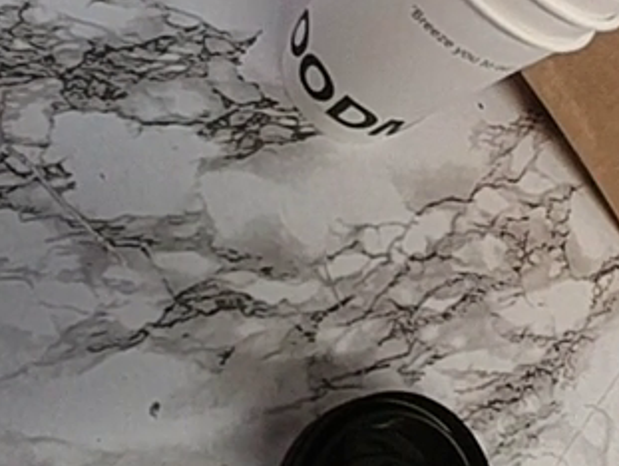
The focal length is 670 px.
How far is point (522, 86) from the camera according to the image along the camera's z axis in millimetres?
362

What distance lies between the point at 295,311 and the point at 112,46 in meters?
0.123

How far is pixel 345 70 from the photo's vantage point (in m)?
0.243

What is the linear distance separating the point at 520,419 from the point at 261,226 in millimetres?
148

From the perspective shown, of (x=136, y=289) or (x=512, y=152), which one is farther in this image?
(x=512, y=152)

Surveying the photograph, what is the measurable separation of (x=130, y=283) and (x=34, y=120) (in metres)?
0.068

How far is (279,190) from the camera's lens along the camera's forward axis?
26.2 centimetres

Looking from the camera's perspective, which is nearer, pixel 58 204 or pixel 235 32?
pixel 58 204

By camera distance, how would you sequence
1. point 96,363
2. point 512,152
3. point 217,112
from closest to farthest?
1. point 96,363
2. point 217,112
3. point 512,152

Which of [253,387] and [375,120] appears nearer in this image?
[253,387]

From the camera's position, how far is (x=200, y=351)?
0.227 metres

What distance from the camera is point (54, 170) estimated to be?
0.220 metres

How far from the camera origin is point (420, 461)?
0.750ft

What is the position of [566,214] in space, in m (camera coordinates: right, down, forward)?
(0.139, -0.011, 0.347)

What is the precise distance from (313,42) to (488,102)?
13.0 cm

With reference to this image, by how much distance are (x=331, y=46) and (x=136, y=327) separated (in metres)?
0.122

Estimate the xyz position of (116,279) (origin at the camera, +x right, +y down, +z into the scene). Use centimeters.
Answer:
(-6.5, 1.6, 22.0)

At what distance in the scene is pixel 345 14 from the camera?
22.8 cm

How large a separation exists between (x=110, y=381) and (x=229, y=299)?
0.173ft

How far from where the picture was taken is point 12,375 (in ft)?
0.635

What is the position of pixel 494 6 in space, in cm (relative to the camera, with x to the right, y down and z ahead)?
(5.4, -6.6, 18.4)

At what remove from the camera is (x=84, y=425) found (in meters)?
0.200

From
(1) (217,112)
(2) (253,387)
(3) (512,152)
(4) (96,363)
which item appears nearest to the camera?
(4) (96,363)
